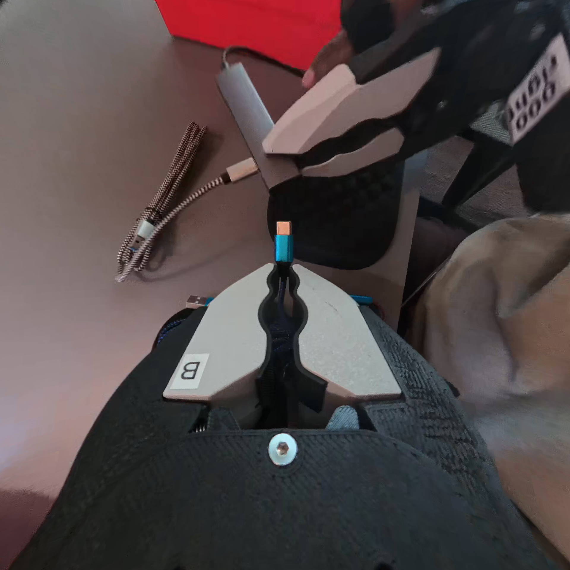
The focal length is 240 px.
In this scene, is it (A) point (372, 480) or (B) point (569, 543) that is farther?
(B) point (569, 543)

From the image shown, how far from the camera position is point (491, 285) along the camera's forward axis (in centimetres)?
23.6

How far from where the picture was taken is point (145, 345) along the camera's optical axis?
0.692 feet

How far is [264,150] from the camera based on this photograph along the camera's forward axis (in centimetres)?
14.2

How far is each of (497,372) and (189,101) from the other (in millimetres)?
420

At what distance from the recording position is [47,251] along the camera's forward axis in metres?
0.230

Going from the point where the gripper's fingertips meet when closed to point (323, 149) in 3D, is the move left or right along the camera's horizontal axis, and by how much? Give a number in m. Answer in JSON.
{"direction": "right", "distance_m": 0.026}

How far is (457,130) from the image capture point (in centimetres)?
16.4

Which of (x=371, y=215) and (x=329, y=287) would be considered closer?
(x=329, y=287)

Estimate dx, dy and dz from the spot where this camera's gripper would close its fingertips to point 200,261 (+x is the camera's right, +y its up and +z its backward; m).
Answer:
(-0.080, 0.018, -0.076)

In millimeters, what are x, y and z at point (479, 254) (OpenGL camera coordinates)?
(213, 33, -263)

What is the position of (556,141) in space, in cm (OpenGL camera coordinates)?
(13.5, 7.1, -11.8)

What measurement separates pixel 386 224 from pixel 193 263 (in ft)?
0.620

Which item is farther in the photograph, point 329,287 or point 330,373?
point 329,287

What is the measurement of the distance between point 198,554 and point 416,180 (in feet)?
1.025

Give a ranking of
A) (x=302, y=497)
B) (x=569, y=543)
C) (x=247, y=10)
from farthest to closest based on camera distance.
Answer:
(x=247, y=10), (x=569, y=543), (x=302, y=497)

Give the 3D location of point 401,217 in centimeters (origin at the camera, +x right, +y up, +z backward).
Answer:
(12.1, 7.0, -24.7)

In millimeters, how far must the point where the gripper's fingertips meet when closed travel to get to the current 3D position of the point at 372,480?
119

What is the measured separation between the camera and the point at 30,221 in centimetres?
23.7

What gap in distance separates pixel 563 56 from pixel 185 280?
0.274m

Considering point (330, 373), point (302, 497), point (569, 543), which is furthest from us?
point (569, 543)

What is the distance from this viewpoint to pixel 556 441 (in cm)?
16.1

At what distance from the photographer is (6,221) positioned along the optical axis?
0.236 m

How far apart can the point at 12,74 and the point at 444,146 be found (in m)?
1.471

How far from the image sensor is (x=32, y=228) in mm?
235

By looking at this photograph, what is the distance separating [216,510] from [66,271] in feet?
0.893

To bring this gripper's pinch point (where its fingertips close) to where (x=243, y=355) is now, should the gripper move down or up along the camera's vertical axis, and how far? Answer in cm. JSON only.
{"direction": "down", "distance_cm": 2.8}
